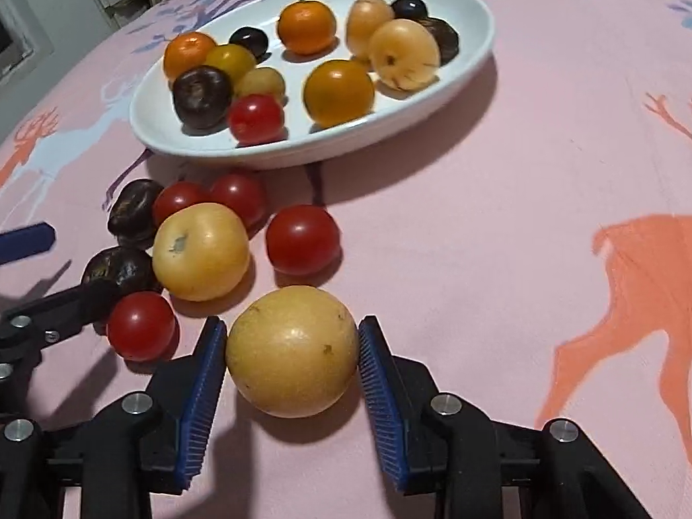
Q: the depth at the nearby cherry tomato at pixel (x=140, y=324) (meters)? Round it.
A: 0.15 m
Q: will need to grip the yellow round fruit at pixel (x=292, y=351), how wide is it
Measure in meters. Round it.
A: 0.04 m
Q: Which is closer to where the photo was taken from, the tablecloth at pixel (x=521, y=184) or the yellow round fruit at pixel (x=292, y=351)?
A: The yellow round fruit
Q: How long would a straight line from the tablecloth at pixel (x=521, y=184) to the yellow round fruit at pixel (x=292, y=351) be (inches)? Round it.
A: 5 in
